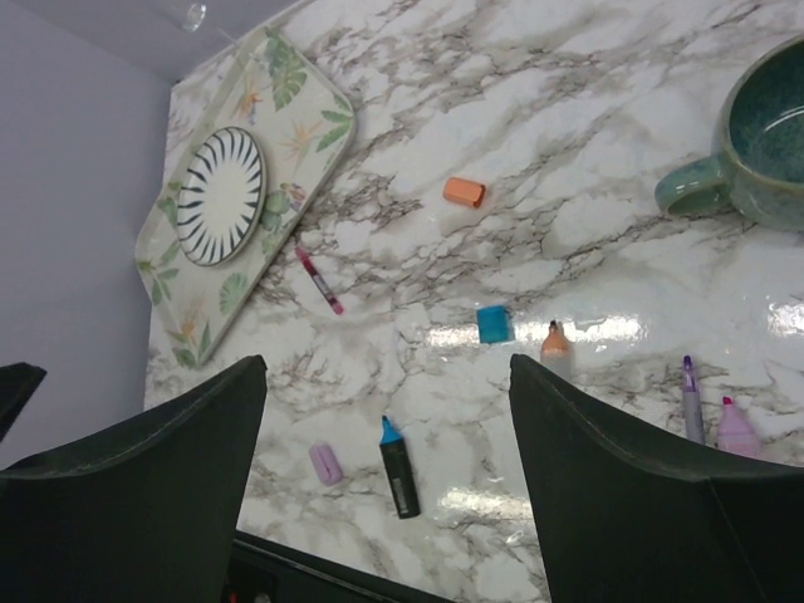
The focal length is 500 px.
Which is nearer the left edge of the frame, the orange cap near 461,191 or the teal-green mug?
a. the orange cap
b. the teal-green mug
a
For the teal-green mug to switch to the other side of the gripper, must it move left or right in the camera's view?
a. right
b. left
b
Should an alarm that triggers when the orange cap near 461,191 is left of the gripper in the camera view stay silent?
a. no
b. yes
b
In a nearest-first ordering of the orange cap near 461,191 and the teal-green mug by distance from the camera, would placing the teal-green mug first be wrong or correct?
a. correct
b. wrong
a
